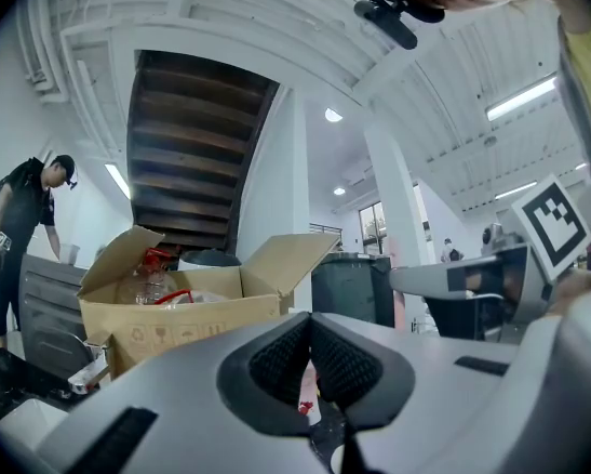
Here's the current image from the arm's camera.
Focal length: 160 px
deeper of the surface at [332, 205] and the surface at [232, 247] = surface at [332, 205]
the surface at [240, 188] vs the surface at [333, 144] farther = surface at [333, 144]
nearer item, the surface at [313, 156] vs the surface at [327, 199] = surface at [313, 156]
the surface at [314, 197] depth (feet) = 22
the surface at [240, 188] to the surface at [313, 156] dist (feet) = 12
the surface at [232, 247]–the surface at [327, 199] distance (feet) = 18
